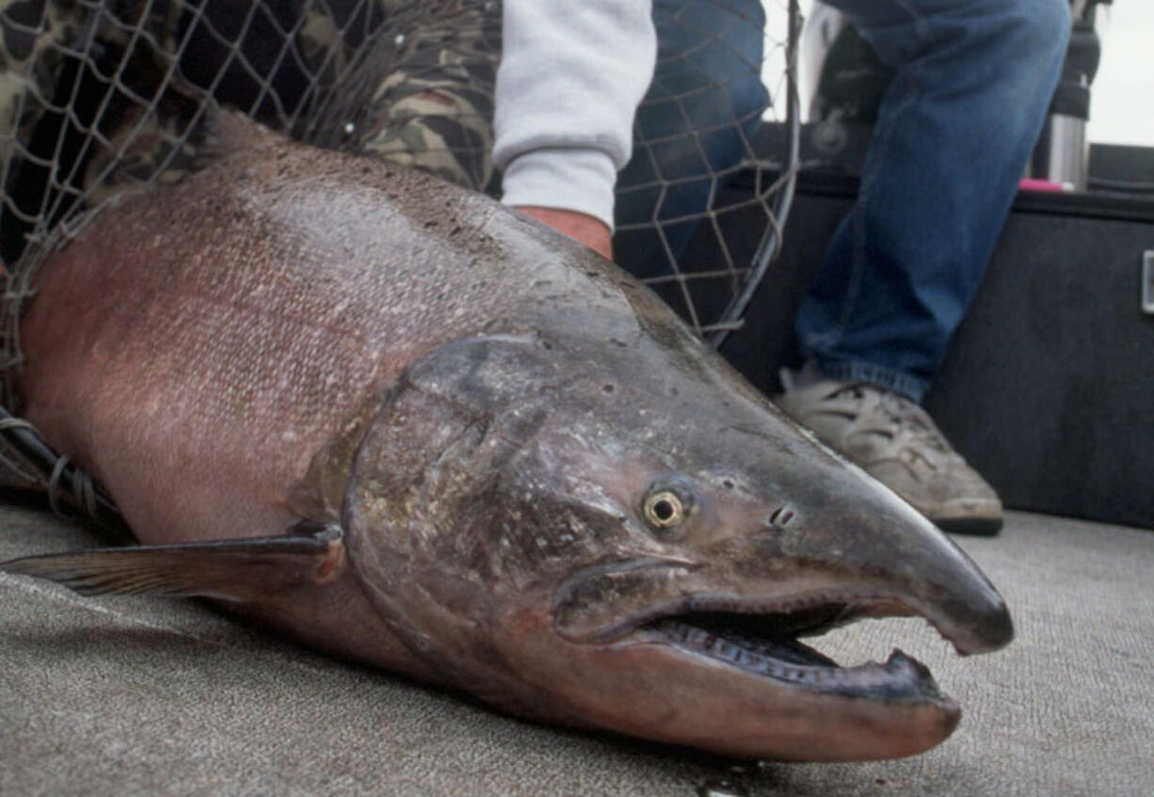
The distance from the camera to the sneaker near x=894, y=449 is 5.2 feet.
